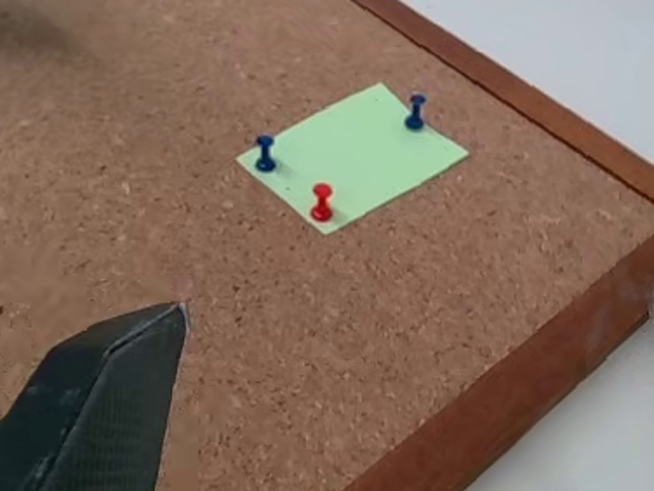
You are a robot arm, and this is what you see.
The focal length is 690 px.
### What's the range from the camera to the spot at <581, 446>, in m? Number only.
0.193

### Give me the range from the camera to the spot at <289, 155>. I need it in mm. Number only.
254

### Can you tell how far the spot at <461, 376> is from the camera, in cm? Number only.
19.5

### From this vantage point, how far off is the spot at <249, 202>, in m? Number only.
0.237

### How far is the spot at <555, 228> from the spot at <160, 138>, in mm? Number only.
147

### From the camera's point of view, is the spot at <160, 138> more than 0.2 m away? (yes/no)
yes

